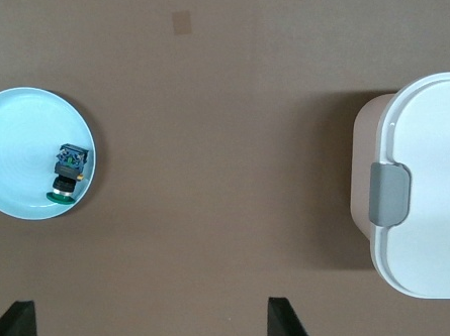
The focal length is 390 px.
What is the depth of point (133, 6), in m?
0.52
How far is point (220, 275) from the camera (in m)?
0.58
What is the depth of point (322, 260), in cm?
56.7
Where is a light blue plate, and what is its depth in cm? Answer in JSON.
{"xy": [15, 133], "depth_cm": 54.9}
